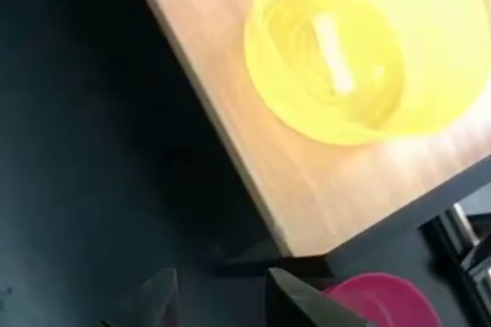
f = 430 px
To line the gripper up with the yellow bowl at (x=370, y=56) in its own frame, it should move 8.9 cm to the right and 6.0 cm up.
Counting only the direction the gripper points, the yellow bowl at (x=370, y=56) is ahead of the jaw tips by 15.7 cm.
